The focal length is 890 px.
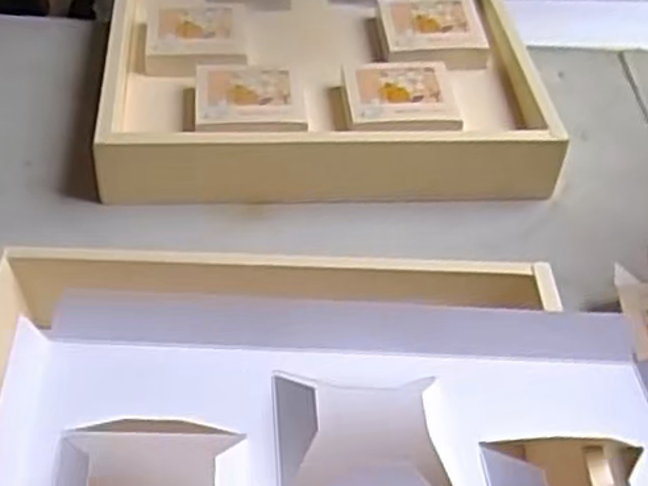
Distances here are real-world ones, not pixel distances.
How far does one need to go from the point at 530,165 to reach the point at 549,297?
185mm

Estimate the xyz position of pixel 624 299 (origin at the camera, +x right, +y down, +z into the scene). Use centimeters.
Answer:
(19.3, 3.7, 58.1)

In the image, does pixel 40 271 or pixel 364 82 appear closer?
pixel 40 271

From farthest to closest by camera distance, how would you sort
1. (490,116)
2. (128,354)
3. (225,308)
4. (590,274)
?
(490,116) > (590,274) > (225,308) > (128,354)

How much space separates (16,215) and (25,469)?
0.324 m

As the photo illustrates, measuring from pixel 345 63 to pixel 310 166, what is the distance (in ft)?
0.370

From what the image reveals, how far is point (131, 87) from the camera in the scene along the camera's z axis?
0.741m

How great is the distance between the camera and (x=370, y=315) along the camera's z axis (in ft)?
1.647

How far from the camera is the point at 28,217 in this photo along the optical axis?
66.5 centimetres

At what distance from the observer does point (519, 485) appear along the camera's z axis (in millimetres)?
415

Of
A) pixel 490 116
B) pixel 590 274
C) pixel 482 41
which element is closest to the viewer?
pixel 590 274

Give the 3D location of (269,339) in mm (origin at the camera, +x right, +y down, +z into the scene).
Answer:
(-30, 52, 484)

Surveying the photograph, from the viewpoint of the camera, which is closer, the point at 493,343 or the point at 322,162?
the point at 493,343

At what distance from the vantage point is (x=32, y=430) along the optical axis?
39.7 centimetres

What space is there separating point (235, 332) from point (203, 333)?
0.057 feet

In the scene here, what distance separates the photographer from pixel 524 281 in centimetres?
55.8

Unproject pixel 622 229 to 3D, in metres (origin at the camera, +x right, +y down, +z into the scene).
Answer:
(0.228, -0.009, 0.695)

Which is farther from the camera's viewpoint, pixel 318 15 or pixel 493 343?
pixel 318 15

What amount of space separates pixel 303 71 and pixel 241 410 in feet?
1.294

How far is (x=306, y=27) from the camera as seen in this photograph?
0.820 metres

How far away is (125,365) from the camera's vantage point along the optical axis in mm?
454

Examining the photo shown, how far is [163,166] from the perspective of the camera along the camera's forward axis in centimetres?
67.5

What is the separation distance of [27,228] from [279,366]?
0.930 ft
